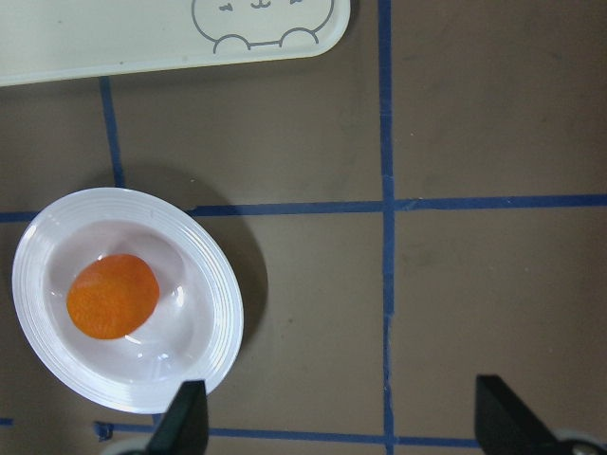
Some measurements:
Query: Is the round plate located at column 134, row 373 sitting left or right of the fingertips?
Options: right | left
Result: left
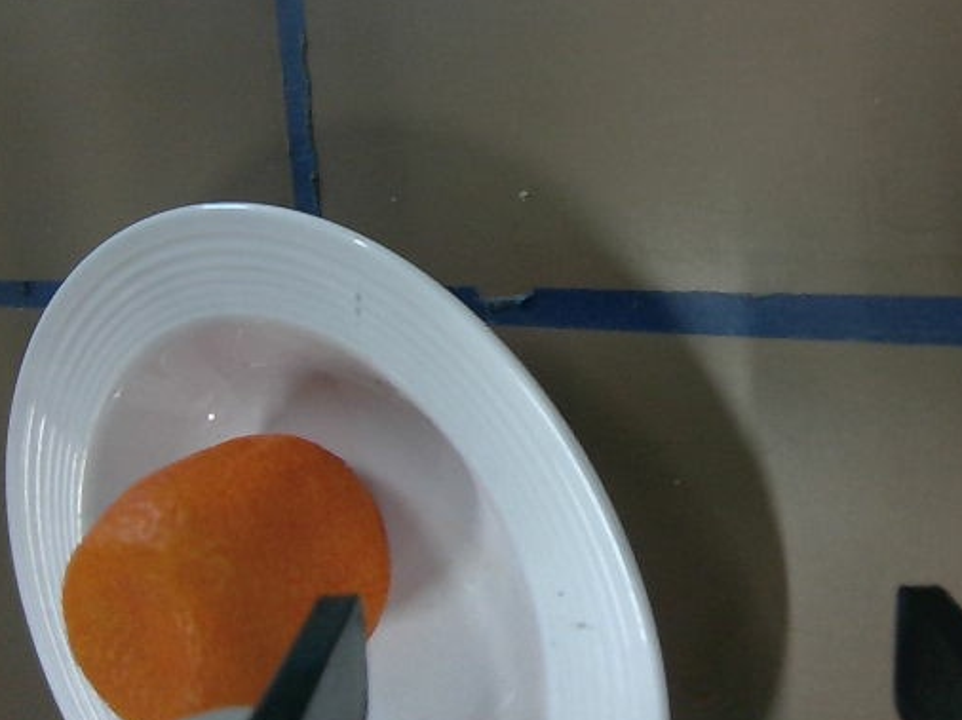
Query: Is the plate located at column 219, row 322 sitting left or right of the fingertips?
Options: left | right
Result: left
